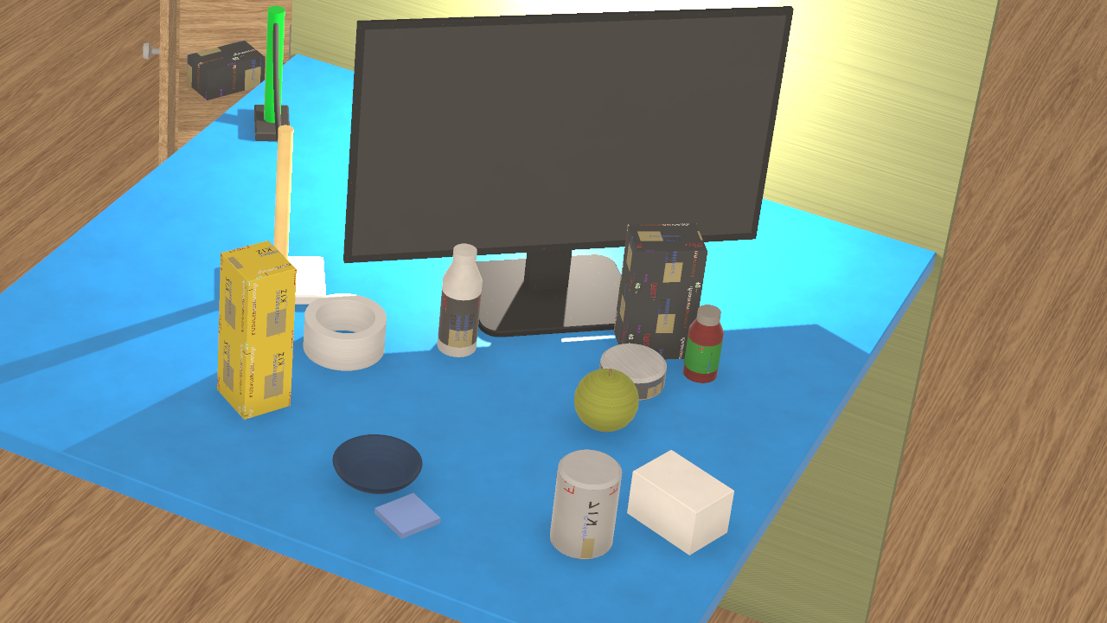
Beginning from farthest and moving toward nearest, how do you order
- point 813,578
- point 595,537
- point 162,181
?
point 813,578, point 162,181, point 595,537

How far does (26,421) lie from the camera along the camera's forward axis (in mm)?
3073

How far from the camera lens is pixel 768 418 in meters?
3.224

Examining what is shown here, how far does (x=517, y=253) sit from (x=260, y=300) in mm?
442

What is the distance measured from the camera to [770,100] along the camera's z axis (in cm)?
330.9

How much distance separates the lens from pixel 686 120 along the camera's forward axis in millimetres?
3294

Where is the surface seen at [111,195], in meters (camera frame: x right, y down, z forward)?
(-0.857, -0.224, 4.932)

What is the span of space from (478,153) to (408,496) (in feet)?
1.594

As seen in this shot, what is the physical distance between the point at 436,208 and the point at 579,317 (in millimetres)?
246

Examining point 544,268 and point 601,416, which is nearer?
point 601,416

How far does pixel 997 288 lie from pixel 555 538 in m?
2.201

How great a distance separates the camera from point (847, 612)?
13.053ft

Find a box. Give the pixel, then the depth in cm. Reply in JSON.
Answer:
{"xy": [680, 502], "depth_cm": 295.9}

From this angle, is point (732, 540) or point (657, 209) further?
point (657, 209)

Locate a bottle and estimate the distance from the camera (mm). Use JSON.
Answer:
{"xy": [460, 304], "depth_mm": 3226}

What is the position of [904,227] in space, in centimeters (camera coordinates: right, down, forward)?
(49.6, -11.9, 359.8)

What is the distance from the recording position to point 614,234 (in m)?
3.368

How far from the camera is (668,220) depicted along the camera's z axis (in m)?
3.377

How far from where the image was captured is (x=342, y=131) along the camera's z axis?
3720 mm
